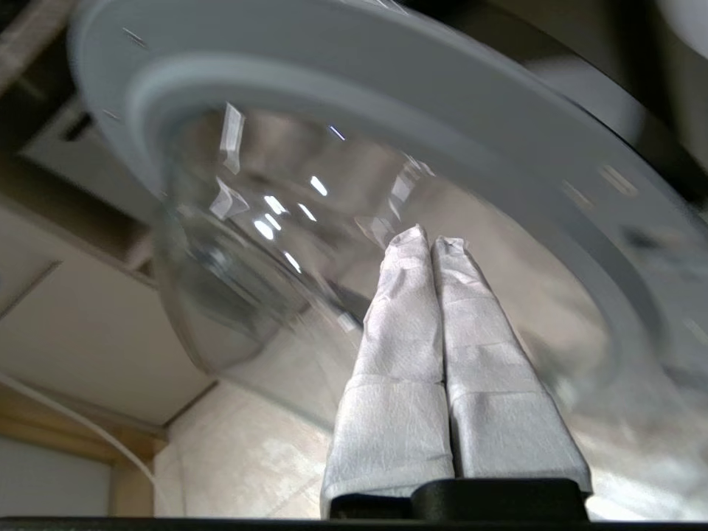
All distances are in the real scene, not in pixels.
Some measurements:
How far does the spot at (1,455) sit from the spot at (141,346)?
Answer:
1.2ft.
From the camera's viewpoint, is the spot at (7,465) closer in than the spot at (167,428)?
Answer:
Yes.
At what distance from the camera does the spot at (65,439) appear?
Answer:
4.2ft.
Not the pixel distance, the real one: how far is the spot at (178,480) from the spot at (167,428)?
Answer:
0.6ft.
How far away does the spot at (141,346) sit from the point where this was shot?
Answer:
4.1ft.
